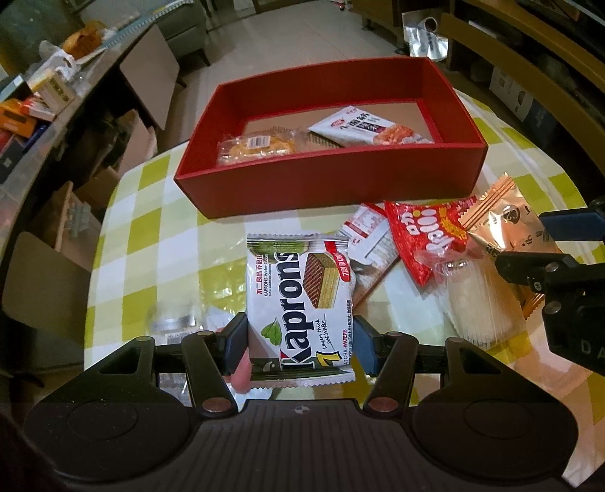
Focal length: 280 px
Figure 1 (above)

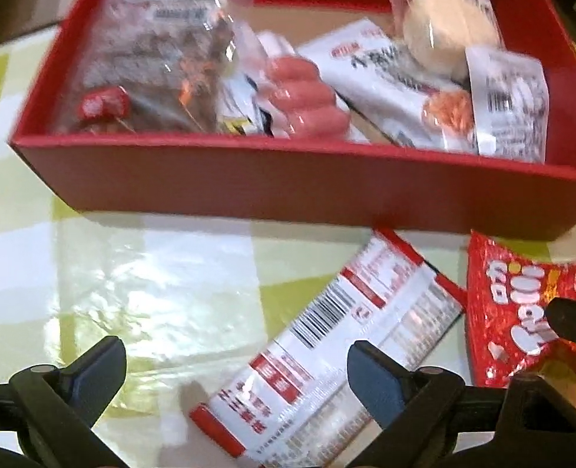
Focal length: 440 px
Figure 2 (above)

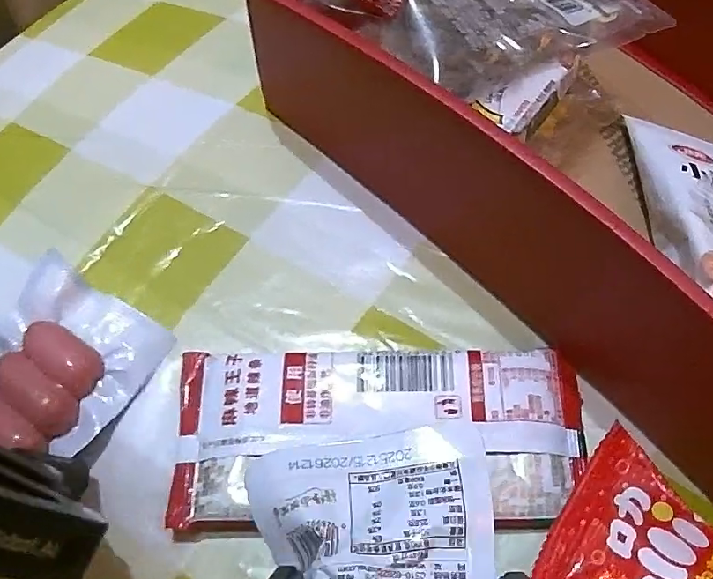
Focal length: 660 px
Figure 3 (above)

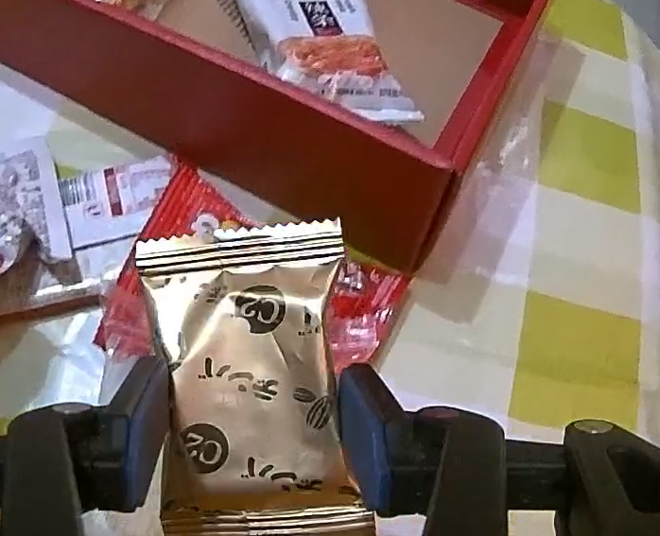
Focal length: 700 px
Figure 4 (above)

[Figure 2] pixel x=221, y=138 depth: 16.1 centimeters
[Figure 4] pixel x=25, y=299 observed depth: 24.5 centimeters
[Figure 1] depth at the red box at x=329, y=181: 23.8 centimeters
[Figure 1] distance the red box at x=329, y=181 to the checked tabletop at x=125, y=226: 27.7 centimeters
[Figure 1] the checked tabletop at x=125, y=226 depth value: 32.7 centimeters
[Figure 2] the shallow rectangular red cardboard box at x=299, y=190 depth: 19.0 centimeters
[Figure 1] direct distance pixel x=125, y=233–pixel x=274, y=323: 29.1 centimeters
